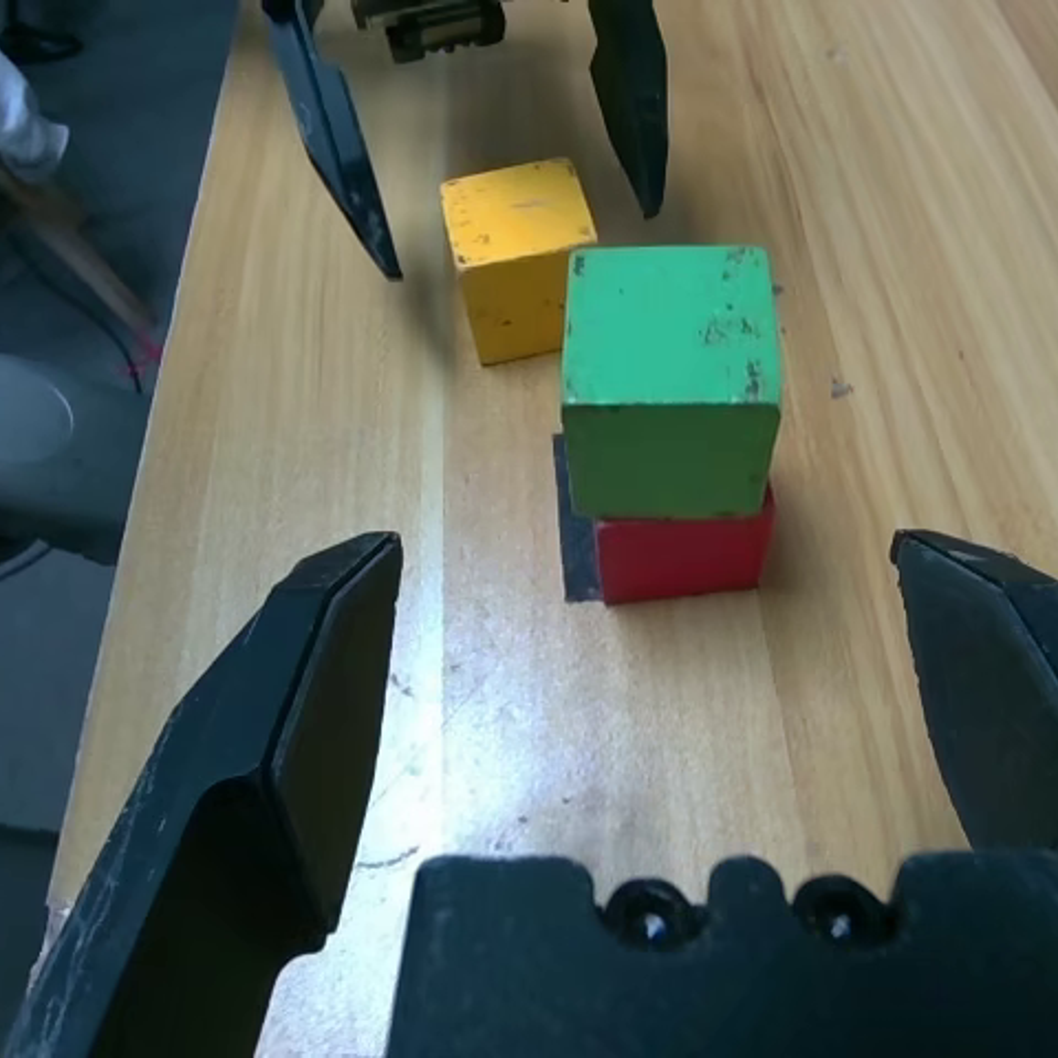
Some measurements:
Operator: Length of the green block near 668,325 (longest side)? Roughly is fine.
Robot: about 5 centimetres
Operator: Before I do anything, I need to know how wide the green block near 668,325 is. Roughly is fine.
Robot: about 4 centimetres
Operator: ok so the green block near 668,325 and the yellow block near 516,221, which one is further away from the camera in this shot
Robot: the yellow block
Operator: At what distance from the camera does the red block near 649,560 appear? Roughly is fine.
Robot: about 20 centimetres
